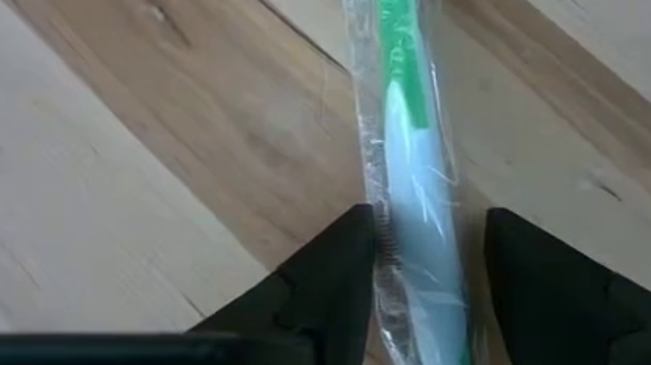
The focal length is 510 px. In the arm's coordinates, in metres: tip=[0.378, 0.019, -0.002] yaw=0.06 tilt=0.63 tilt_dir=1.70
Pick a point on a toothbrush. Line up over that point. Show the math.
Toothbrush: at (423, 230)
Spot straight below the gripper: (440, 235)
Offset right in the image ≈ -0.004 m
Offset up in the image ≈ -0.001 m
Image right, in the arm's axes = (cos(yaw), sin(yaw)) = (cos(0.06), sin(0.06)) = (0.998, 0.060)
Image up, in the arm's axes = (-sin(yaw), cos(yaw)) = (-0.060, 0.998)
Move = offset right × image right + offset up × image up = -0.004 × (0.998, 0.060) + (-0.001) × (-0.060, 0.998) = (-0.004, -0.001) m
Target = tip + move = (0.378, 0.019) + (-0.004, -0.001) = (0.374, 0.018) m
Length of the move = √((-0.004)² + (-0.001)²) = 0.004 m
Lined up already (within 0.02 m)? 0.004 < 0.02, so yes
